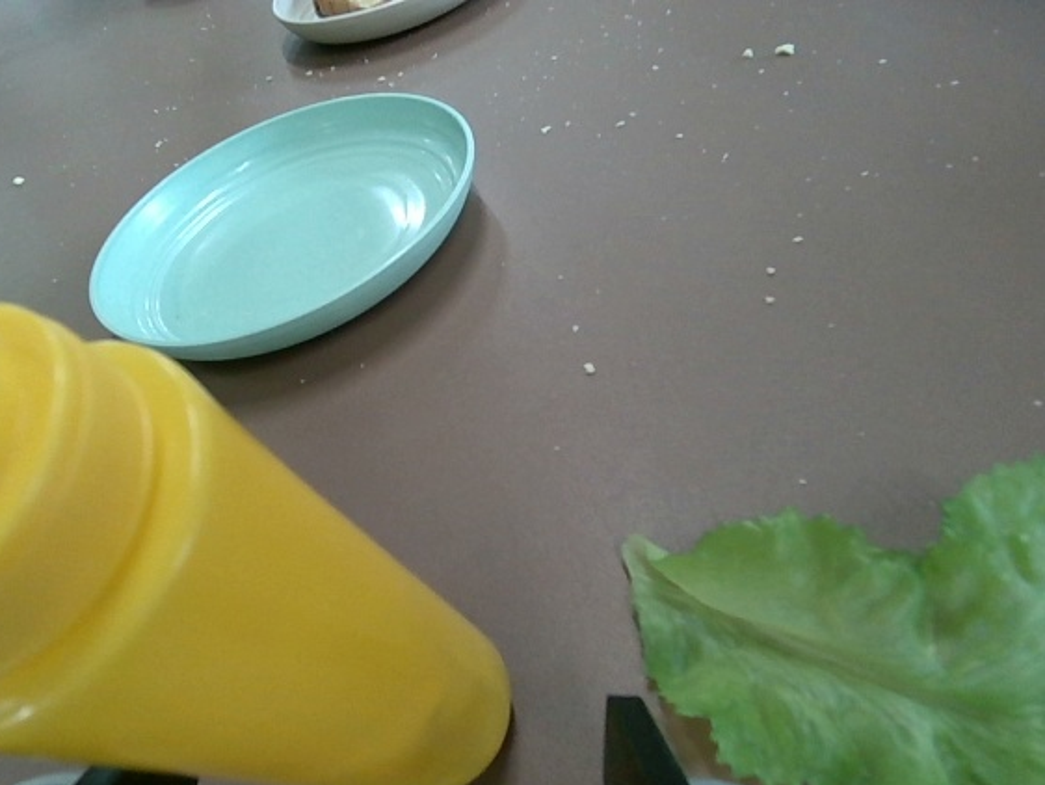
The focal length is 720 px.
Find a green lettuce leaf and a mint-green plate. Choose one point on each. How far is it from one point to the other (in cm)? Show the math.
Green lettuce leaf: pixel (861, 668), depth ≈ 16.3 cm
Mint-green plate: pixel (292, 226), depth ≈ 37.6 cm
Gap in the image plane ≈ 24.4 cm
Depth gap = 37.6 - 16.3 = 21.3 cm
Straight-line distance = sqrt(gap in the image plane^2 + depth gap^2) = sqrt(24.4^2 + 21.3^2) = 32.4 cm
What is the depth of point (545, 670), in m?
0.193
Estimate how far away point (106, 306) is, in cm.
33.5
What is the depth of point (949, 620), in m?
0.156
